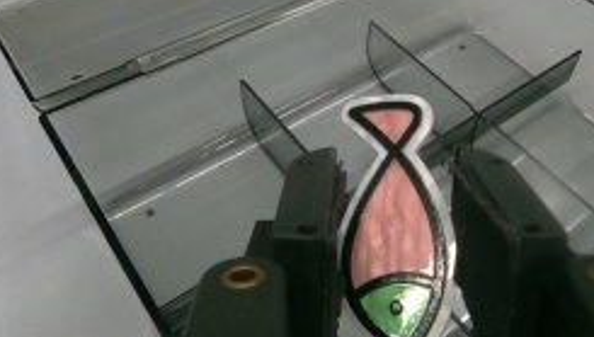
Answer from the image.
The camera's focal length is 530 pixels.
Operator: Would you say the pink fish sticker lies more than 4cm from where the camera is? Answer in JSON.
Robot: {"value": true}
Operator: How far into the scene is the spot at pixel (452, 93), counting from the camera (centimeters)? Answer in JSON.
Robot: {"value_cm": 18.2}
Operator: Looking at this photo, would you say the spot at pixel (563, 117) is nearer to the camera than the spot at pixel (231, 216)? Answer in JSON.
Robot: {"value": false}
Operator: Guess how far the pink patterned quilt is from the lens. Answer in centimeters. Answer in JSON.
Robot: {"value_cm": null}
